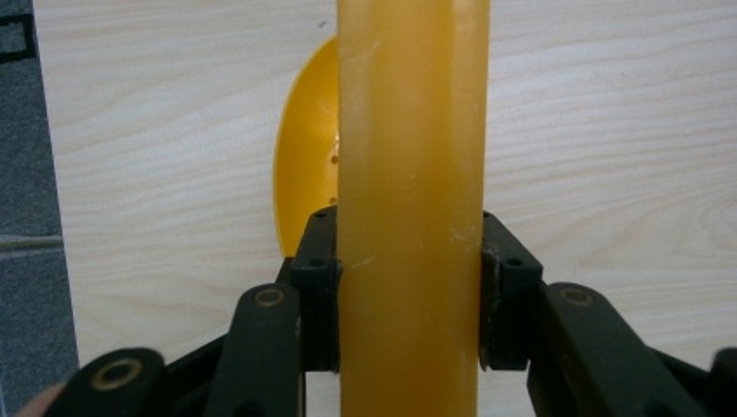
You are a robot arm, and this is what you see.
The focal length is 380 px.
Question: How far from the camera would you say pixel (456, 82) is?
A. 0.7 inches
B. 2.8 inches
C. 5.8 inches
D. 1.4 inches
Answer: B

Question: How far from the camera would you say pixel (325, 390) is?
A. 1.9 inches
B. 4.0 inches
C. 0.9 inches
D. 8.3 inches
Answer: D

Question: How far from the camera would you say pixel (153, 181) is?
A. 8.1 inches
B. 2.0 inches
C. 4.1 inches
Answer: A

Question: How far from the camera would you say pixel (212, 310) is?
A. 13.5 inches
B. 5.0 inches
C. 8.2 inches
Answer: C

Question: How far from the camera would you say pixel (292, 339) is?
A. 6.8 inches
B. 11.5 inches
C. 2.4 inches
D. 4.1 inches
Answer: C

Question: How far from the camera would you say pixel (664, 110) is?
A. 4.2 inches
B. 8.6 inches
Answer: B

